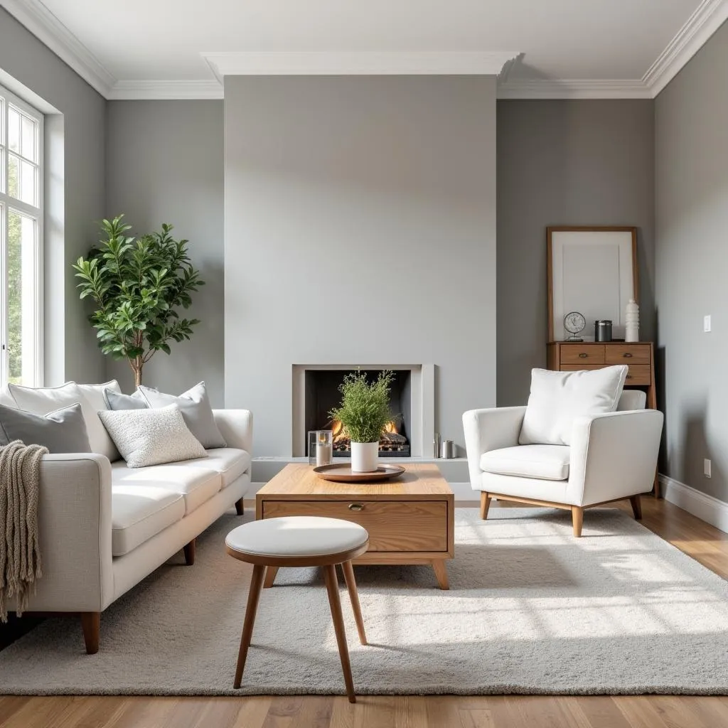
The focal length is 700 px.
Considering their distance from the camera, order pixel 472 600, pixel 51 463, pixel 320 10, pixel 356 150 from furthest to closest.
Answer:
pixel 356 150, pixel 320 10, pixel 472 600, pixel 51 463

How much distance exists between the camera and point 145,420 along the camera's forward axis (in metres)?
3.60

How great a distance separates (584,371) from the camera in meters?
4.37

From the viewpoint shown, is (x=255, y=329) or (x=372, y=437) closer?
(x=372, y=437)

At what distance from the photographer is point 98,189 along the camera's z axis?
5199 mm

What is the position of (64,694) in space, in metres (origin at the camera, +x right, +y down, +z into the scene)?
(-0.83, 0.92, 1.95)

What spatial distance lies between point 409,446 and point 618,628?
8.84 feet

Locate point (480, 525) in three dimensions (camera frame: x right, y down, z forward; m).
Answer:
(0.66, 0.92, 3.99)

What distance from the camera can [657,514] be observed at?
4.38 m

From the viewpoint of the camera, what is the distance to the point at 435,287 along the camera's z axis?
489 centimetres

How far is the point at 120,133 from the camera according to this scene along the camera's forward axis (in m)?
5.31

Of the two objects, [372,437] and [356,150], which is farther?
[356,150]

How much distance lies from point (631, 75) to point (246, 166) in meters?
2.85

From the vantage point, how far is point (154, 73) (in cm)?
511

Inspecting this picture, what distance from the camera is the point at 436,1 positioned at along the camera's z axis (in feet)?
13.2

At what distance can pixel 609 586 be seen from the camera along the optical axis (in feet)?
9.51

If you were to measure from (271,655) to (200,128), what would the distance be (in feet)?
13.9

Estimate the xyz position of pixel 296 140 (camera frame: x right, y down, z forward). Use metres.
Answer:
(-0.47, -1.56, 4.88)

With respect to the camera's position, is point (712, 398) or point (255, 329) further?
point (255, 329)

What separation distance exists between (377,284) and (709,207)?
6.99ft

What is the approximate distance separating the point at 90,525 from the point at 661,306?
4279mm

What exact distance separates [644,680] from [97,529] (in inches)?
66.9

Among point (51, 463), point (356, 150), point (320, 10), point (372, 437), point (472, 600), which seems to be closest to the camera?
point (51, 463)
